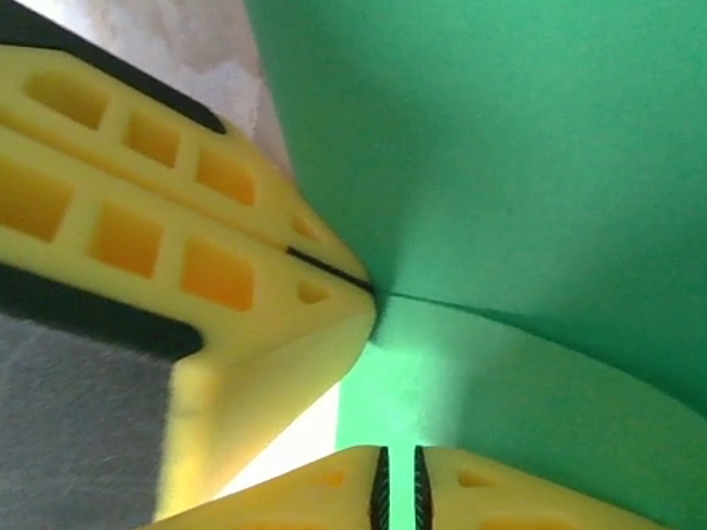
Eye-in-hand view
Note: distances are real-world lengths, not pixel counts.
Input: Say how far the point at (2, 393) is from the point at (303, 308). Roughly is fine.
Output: Somewhere around 0.04 metres.
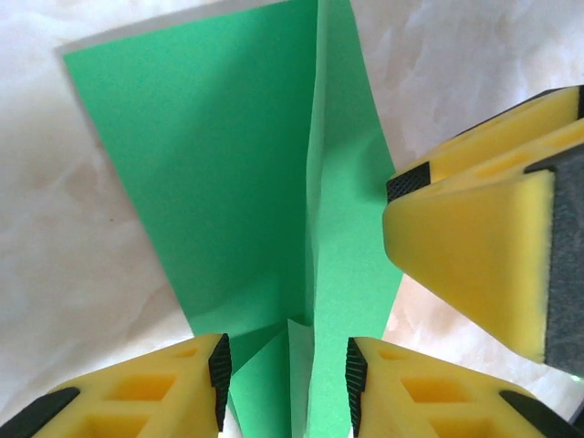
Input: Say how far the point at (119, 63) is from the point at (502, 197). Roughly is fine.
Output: Somewhere around 0.10 metres.
